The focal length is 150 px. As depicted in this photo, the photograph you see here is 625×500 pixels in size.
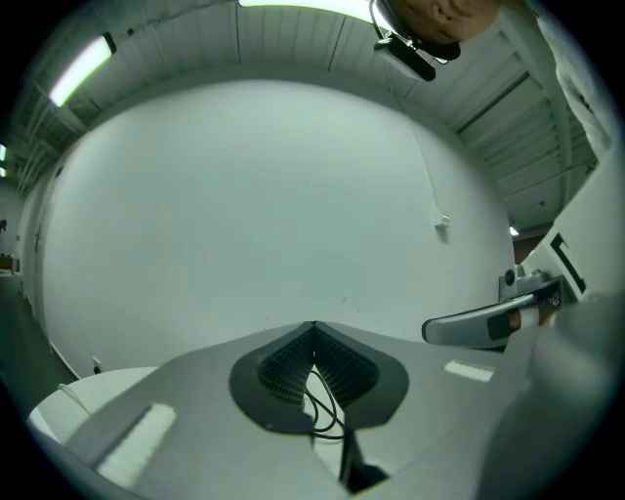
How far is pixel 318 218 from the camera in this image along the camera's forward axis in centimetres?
48.3

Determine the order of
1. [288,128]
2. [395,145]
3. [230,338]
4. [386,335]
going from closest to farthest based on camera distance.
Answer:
[230,338] < [386,335] < [288,128] < [395,145]

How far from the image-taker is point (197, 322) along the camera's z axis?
1.185 ft

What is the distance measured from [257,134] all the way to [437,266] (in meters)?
0.98

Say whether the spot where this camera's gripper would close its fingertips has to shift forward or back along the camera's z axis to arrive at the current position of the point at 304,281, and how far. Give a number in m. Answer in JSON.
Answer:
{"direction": "forward", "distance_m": 0.332}

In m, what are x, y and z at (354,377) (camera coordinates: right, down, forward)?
(0.023, 0.072, 0.065)

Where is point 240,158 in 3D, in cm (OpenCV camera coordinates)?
(-27.0, -34.1, 47.0)

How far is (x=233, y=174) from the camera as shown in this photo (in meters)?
0.46

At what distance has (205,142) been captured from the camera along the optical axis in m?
0.46

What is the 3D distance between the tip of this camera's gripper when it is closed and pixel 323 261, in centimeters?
35.4

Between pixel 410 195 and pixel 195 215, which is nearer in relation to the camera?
pixel 195 215

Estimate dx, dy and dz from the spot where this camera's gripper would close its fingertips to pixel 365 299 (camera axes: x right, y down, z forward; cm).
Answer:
(17.1, 11.6, 35.6)

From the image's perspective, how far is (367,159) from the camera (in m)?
0.57

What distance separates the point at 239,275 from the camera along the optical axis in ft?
1.35

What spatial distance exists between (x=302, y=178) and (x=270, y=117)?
1.255 feet

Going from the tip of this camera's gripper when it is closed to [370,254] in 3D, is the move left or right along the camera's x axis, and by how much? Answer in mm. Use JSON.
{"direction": "right", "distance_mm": 195}

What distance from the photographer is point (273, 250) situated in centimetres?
44.1

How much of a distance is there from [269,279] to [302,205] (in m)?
0.26

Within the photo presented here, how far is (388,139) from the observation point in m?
0.63

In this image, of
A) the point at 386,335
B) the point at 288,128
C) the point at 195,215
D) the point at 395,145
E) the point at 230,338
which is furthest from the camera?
the point at 395,145

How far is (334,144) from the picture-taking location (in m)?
0.55

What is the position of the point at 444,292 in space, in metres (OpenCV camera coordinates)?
(0.619, 0.204, 0.539)

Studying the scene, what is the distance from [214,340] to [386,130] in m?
1.22

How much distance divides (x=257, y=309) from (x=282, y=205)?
33.5cm

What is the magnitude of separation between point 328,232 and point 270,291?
0.851ft

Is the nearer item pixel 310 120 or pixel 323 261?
pixel 323 261

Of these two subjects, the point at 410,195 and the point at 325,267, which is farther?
the point at 410,195
